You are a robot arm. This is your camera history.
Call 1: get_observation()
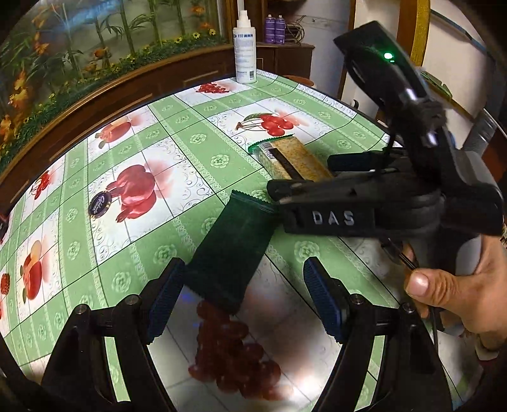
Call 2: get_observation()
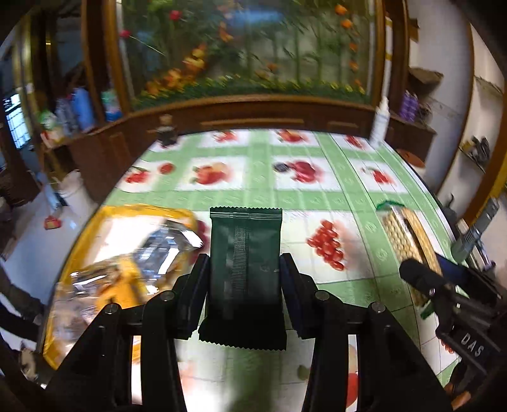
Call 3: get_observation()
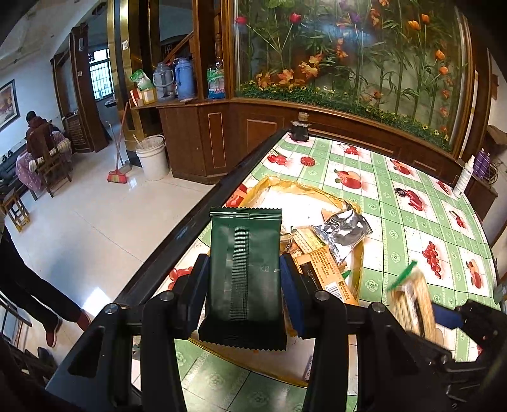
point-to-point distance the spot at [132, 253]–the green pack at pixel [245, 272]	135.2 cm
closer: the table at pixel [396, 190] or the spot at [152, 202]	The table at pixel [396, 190]
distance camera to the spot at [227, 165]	168.3 cm
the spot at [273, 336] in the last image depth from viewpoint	9.1 cm
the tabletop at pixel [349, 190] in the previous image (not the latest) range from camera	36.6 cm
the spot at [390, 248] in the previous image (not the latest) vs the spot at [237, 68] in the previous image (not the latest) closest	The spot at [390, 248] in the previous image (not the latest)
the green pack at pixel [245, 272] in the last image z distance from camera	11.4 cm
